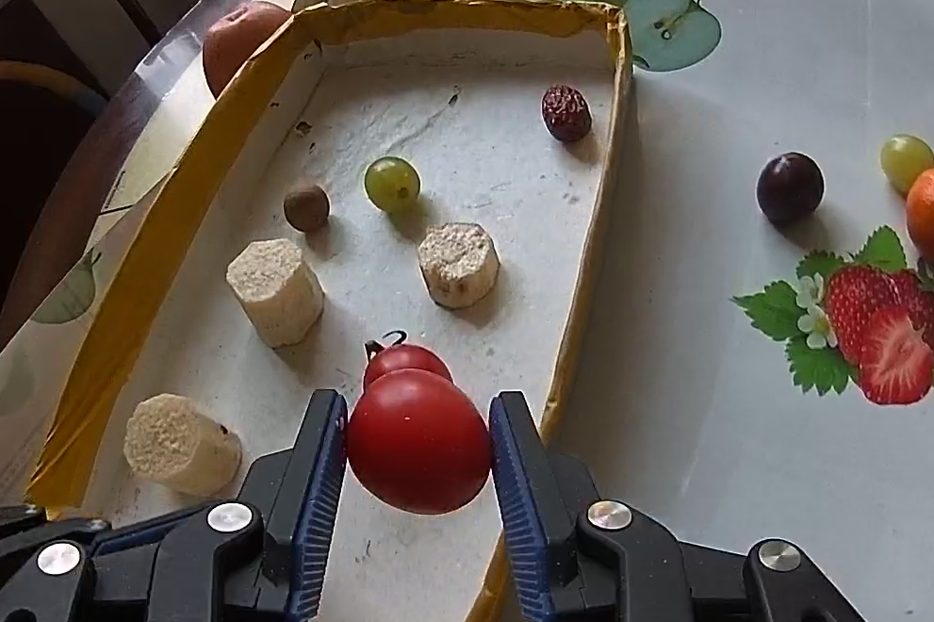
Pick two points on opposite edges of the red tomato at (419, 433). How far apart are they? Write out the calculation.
Actual span ≈ 3.1 cm
Edges: (419, 369), (419, 514)
Span in pixels = 514 − 369 = 145 px
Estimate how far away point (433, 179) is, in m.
0.27
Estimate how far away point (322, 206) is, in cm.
26.2
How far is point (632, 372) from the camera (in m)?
0.19
